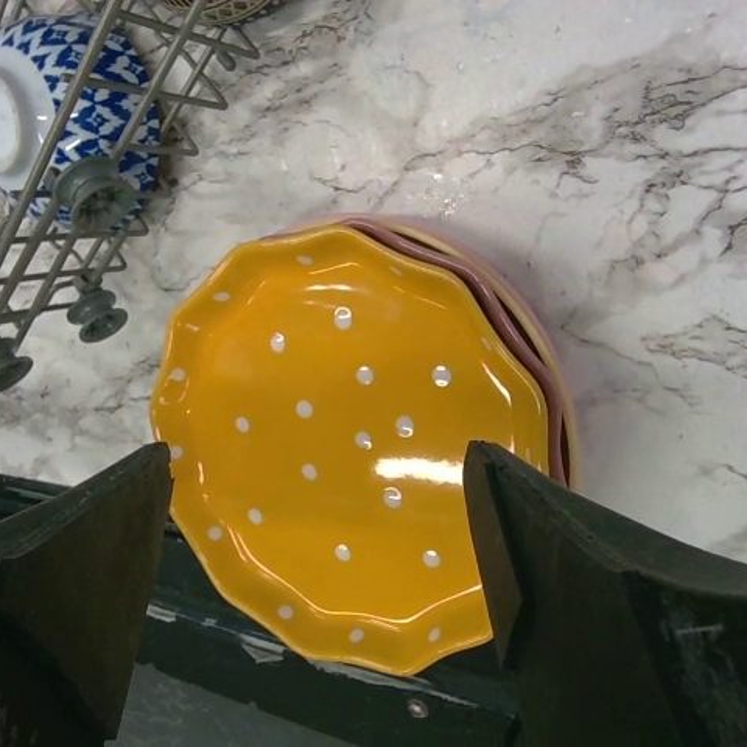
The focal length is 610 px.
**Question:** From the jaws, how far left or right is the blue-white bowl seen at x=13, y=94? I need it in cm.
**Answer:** 14.9 centimeters left

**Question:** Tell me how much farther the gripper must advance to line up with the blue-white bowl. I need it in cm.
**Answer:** ~20.6 centimeters

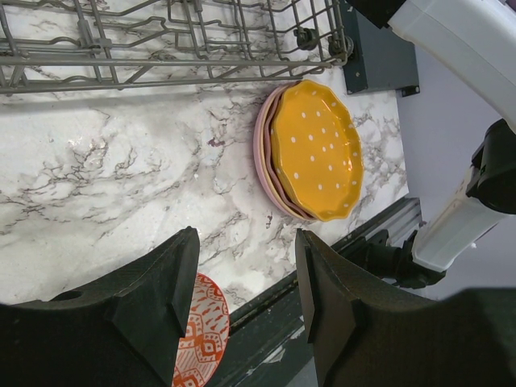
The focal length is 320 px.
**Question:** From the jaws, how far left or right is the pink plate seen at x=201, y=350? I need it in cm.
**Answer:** 5.3 centimeters left

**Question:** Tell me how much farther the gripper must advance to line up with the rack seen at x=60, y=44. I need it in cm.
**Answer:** ~19.1 centimeters

